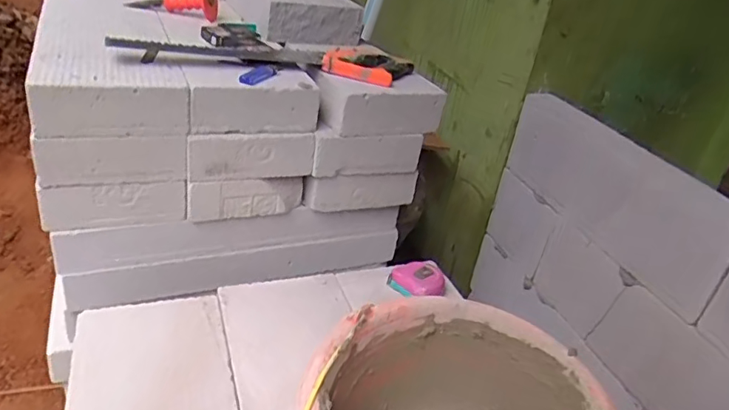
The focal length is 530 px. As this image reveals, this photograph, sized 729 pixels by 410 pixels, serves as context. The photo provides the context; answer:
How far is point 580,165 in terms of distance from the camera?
3.978 ft

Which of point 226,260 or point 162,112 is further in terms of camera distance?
point 226,260

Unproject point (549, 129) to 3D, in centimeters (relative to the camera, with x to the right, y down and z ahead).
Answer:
(42.6, -17.4, 122.3)

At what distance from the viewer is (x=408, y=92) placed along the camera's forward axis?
0.912 meters

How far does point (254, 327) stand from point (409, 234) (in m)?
1.246

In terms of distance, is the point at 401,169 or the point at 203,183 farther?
the point at 401,169

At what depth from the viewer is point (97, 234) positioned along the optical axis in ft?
2.704

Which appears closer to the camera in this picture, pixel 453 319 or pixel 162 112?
pixel 453 319

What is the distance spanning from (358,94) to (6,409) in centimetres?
120.4

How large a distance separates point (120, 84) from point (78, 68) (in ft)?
0.262

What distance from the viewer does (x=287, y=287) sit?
902mm

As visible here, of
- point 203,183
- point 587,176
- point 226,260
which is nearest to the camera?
point 203,183

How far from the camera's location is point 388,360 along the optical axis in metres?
0.598

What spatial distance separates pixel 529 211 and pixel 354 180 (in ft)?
2.005

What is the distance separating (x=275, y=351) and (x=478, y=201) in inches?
36.59

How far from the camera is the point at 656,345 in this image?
1015 millimetres

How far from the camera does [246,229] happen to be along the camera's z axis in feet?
3.054

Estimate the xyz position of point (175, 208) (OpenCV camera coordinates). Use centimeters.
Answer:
(-30.4, 0.5, 85.7)

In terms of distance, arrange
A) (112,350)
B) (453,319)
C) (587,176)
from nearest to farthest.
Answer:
1. (453,319)
2. (112,350)
3. (587,176)

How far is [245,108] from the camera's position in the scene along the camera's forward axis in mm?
822

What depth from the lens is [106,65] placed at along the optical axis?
783 mm

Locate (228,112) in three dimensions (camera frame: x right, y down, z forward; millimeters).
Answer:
(-208, -140, 812)

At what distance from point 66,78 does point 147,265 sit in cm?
31.9
